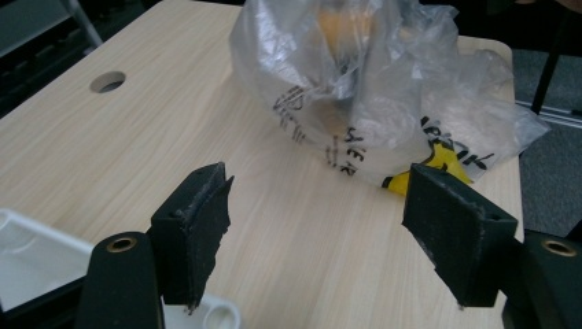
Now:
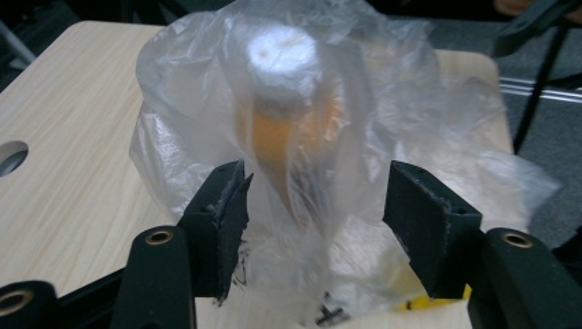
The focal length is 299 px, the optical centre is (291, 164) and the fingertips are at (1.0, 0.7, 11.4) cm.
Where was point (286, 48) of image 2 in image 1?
out of view
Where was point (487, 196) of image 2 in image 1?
[488, 136]
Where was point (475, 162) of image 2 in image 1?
[481, 111]
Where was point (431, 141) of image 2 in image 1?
[445, 90]
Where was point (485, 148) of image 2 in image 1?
[490, 99]
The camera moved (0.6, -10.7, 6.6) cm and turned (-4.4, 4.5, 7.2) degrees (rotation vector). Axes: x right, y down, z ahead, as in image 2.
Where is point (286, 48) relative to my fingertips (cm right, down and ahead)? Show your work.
In image 1: out of view, so can't triangulate
Estimated depth ≈ 12.6 cm
Right of the camera = (x − centre x) × depth / focal length = (286 − 291) × 12.6 / 299 = -0.2 cm
Down from the camera = (y − centre y) × depth / focal length = (48 − 164) × 12.6 / 299 = -4.9 cm
Offset = (right, down, depth) − fingertips = (-0.2, -4.9, 12.6) − (1.0, 0.7, 11.4) = (-1.2, -5.6, 1.2) cm
If I closed now, would that point be between the fingertips? no
